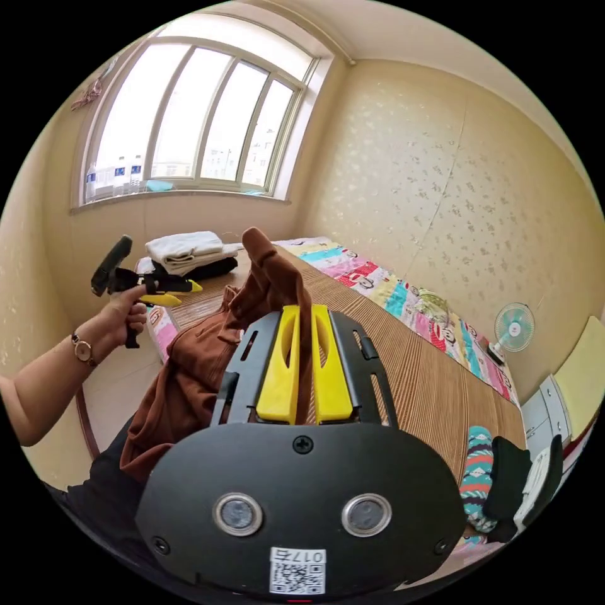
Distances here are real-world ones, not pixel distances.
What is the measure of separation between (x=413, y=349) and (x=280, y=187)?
1.856 metres

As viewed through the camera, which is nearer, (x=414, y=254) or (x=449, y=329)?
(x=449, y=329)

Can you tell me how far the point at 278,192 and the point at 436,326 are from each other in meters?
1.873

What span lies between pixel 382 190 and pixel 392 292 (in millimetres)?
983

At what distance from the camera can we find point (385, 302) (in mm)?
974

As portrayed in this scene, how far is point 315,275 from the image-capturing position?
980 millimetres

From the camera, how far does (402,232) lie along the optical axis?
4.360ft

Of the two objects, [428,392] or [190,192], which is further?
[190,192]

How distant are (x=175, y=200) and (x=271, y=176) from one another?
1.077 m

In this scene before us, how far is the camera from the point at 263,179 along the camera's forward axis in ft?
5.074

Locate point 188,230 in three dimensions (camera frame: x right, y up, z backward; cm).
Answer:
(-85.8, 58.6, -109.1)

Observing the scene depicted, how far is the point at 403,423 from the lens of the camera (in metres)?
0.388

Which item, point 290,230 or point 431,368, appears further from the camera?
point 290,230

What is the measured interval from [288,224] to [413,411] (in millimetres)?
1946

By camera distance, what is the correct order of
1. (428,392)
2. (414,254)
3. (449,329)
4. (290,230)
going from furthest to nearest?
(290,230), (414,254), (449,329), (428,392)

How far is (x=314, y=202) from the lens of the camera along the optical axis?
1733 millimetres

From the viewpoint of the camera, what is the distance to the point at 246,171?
134.2 cm

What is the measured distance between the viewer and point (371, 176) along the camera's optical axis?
1306mm

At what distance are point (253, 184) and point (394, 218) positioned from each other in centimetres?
141.7

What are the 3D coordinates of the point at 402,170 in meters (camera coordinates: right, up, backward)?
(0.897, 1.220, -1.118)

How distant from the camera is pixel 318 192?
1669 millimetres

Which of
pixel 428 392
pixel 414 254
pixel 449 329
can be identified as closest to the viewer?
pixel 428 392

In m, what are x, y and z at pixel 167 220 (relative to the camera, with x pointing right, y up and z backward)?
(-0.946, 0.610, -0.925)
